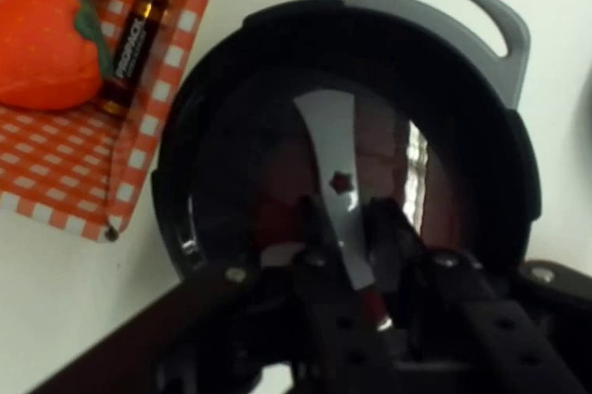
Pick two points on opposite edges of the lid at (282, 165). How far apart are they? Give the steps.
True size ≈ 7.8 cm
Endpoints: (193, 169), (440, 160)
Size in the image = √((440 − 193)² + (169 − 160)²) = 247 px
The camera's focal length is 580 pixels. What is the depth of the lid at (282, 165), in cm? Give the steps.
Distance = focal length × true size / size in the image = 580 × 7.8 / 247 = 18.3 cm
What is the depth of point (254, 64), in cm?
18.1
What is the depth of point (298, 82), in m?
0.18
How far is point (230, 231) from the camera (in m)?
0.19
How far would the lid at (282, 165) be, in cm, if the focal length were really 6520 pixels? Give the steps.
Distance = focal length × true size / size in the image = 6520 × 7.8 / 247 = 205.9 cm
